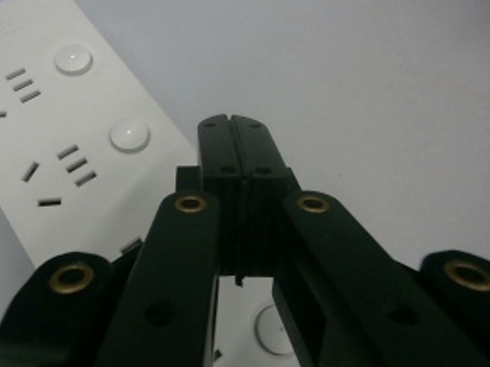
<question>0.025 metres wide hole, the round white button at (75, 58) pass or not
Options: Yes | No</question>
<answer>Yes</answer>
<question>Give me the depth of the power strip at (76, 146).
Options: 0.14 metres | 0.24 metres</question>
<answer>0.14 metres</answer>
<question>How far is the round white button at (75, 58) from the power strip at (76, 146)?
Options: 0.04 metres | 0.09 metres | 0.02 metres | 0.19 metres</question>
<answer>0.04 metres</answer>
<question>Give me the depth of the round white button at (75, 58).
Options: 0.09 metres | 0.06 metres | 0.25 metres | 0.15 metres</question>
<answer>0.15 metres</answer>
